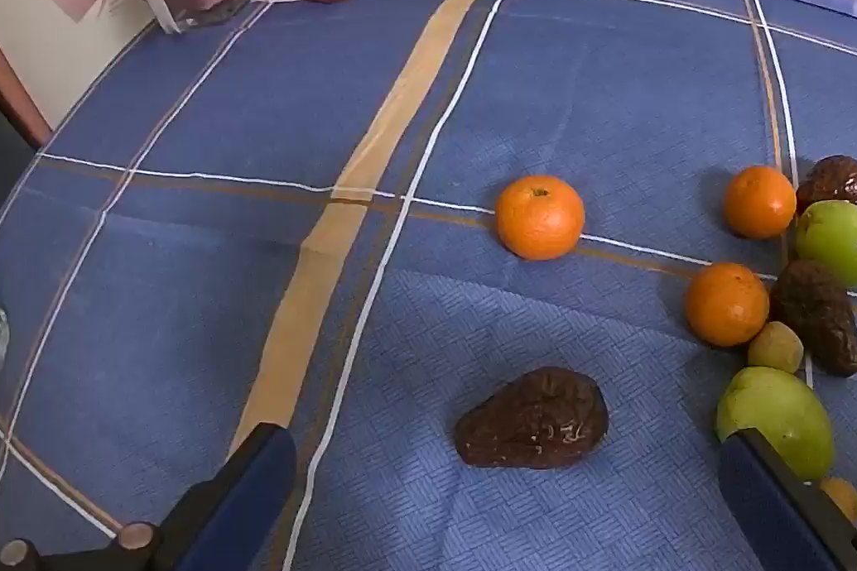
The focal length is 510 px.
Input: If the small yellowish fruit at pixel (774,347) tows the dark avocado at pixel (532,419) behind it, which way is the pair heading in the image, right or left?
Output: Right
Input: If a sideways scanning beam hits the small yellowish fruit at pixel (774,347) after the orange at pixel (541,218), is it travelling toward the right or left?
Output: Right
